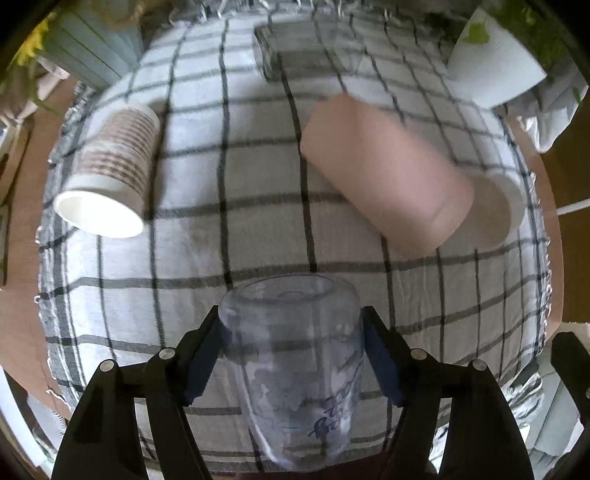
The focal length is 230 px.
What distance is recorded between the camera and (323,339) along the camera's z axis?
95 millimetres

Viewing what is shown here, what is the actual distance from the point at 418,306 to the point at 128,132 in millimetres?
262

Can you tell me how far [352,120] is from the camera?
114 millimetres

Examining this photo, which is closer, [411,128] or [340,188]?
[340,188]

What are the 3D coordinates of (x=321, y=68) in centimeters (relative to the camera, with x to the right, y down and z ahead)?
(3.2, -19.8, 18.6)

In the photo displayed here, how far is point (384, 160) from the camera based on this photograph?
0.113 m

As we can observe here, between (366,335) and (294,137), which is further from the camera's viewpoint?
(294,137)

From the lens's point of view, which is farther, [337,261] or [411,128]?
[411,128]

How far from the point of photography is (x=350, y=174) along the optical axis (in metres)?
0.128

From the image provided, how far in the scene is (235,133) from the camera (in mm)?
169

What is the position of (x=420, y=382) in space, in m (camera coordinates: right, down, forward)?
(0.045, 0.046, 0.060)

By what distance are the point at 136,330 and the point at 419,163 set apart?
232 millimetres

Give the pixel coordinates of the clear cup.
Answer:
(295, 366)

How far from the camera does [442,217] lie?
106 millimetres

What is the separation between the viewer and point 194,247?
0.513 feet

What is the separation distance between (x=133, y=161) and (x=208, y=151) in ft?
0.214

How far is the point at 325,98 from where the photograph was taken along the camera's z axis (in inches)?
7.14

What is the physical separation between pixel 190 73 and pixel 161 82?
0.118ft
